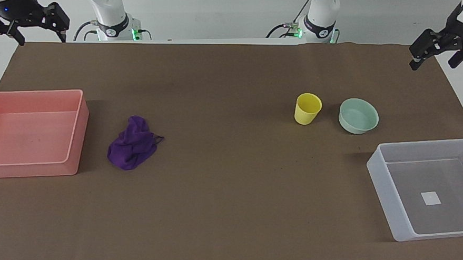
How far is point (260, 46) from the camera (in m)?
1.243
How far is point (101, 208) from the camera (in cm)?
87.0
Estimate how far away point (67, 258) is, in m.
0.795
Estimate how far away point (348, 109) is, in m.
1.053
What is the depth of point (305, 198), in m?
0.897
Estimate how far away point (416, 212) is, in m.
0.878
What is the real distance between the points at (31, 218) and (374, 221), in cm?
90.5
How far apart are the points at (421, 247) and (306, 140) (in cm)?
39.2
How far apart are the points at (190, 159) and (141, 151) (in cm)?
14.7
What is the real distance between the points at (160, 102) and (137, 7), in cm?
97.5
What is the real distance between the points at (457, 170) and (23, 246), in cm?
121.1
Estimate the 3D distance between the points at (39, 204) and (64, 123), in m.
0.254
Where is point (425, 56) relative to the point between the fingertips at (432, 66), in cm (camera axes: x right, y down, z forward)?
-4.9, -1.3, -5.2
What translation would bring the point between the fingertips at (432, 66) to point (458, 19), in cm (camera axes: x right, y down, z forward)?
-7.3, -5.6, -17.4
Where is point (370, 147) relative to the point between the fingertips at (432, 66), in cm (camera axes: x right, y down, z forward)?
-0.7, 21.4, 26.8
